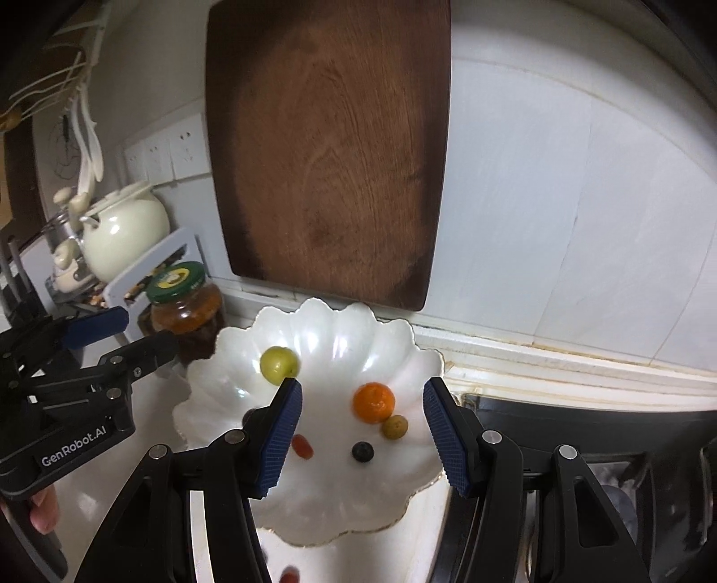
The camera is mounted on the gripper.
Q1. Which one is more in the foreground, the surface at 433,241 or the surface at 353,106?
A1. The surface at 353,106

Q2. Which one is more in the foreground, the surface at 495,319 or the surface at 250,480?
A2. The surface at 250,480

Q3. Which one is more in the foreground, the surface at 257,510 or the surface at 241,257?
A3. The surface at 257,510

Q4. How far apart, point to point, are the surface at 250,480 and the surface at 495,319, in millimeters? No need to be exact.
A4. 320mm

